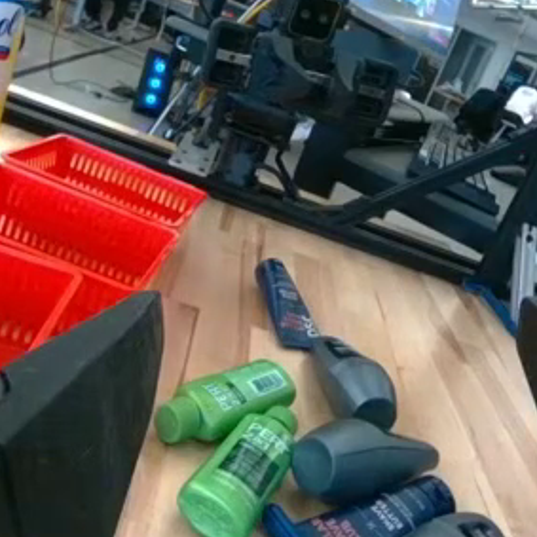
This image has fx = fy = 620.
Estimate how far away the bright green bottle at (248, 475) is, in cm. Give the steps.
True size ~ 3.3 cm
Edge pixels: (217, 447), (271, 495)
Size in pixels = sqrt((271 - 217)**2 + (495 - 447)**2) = 72 px
Depth = focal length * true size / size in pixels = 620 * 3.3 / 72 = 28.4 cm
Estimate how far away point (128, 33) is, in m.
3.685
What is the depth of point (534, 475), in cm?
41.5
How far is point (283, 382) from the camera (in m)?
0.354
